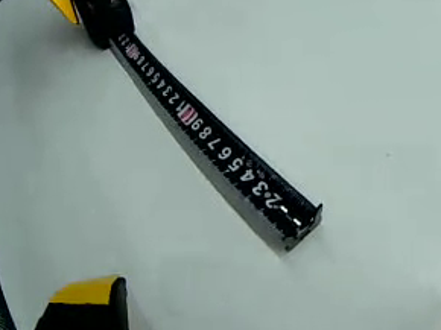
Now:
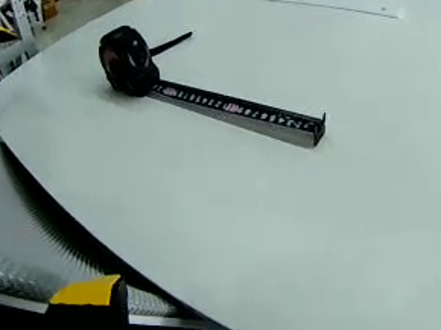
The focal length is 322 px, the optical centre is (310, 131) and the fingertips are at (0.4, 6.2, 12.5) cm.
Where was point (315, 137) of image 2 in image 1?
[293, 236]
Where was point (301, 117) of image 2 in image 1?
[283, 186]
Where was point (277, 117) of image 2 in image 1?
[244, 166]
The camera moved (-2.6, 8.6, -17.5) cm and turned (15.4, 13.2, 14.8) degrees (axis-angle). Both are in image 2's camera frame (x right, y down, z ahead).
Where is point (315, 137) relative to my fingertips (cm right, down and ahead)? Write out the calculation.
Match in image 1: (293, 236)
Lens distortion: small
Without the rotation = (293, 236) rotated by (-15.4, -13.2, -14.8) degrees = (254, 360)
Parallax in y = 360 − 137 = 223 px
Pixels from centre = 360 − 131 = 229 px
Depth = (focal length × move down − pixels from centre × move ahead) ÷ parallax = (322 × 8.6 − 229 × (-17.5)) ÷ 223 = (2769.2 − (-4007.5)) ÷ 223 = 6776.7 ÷ 223 = 30.4 cm
Right of the camera = (x − centre x) × depth ÷ focal length = (315 − 310) × 30.4 ÷ 322 = 0.5 cm
Down from the camera = (y − centre y) × depth ÷ focal length = (137 − 131) × 30.4 ÷ 322 = 0.6 cm
From the fingertips = (right, down, depth) − fingertips = (0.5, 0.6, 30.4) − (0.4, 6.2, 12.5) = (0.1, -5.6, 17.9) cm
Would the fingertips close on that exact spot? no
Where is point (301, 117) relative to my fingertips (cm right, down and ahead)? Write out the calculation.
Match in image 1: (283, 186)
Lens distortion: small
Without the rotation = (283, 186) rotated by (-15.4, -13.2, -14.8) degrees = (229, 302)
Parallax in y = 302 − 117 = 185 px
Pixels from centre = 302 − 131 = 171 px
Depth = (focal length × move down − pixels from centre × move ahead) ÷ parallax = (322 × 8.6 − 171 × (-17.5)) ÷ 185 = (2769.2 − (-2992.5)) ÷ 185 = 5761.7 ÷ 185 = 31.1 cm
Right of the camera = (x − centre x) × depth ÷ focal length = (301 − 310) × 31.1 ÷ 322 = -0.9 cm
Down from the camera = (y − centre y) × depth ÷ focal length = (117 − 131) × 31.1 ÷ 322 = -1.4 cm
From the fingertips = (right, down, depth) − fingertips = (-0.9, -1.4, 31.1) − (0.4, 6.2, 12.5) = (-1.3, -7.6, 18.6) cm
Would the fingertips close on that exact spot? no
